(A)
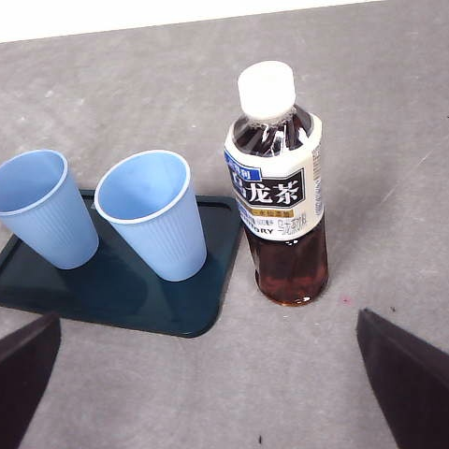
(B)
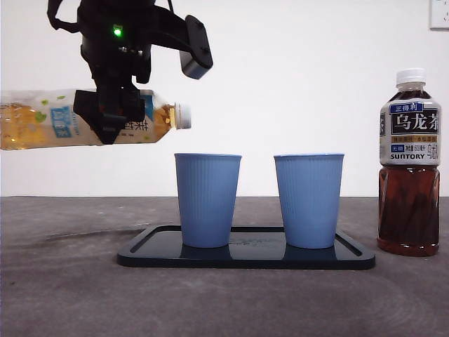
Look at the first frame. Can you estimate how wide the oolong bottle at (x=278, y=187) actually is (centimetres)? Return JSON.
{"result_cm": 5.5}

